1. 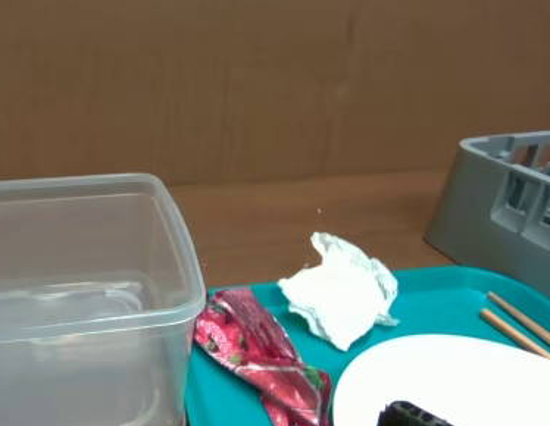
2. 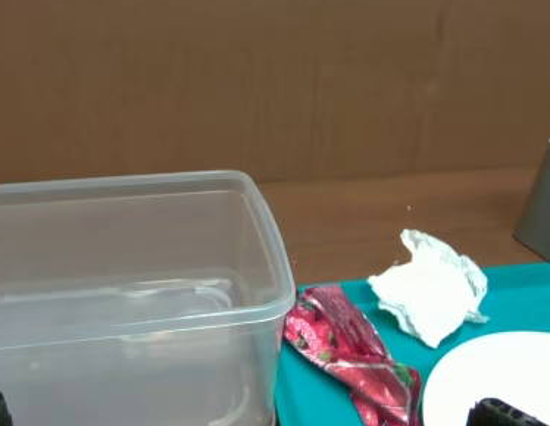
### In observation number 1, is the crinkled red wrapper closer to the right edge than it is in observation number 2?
No

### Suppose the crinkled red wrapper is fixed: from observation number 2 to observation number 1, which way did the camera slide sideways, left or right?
Right

